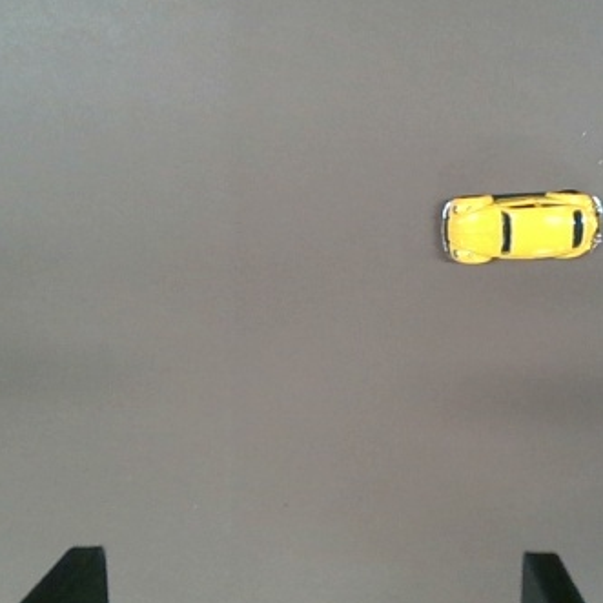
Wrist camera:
I need the length of the small yellow car. I need it in cm. Format: JSON -> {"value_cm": 11.0}
Tell me how wide the small yellow car is. I need it in cm. Format: JSON -> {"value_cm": 4.6}
What's the z-distance of the small yellow car from the camera (cm)? Format: JSON -> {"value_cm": 48.1}
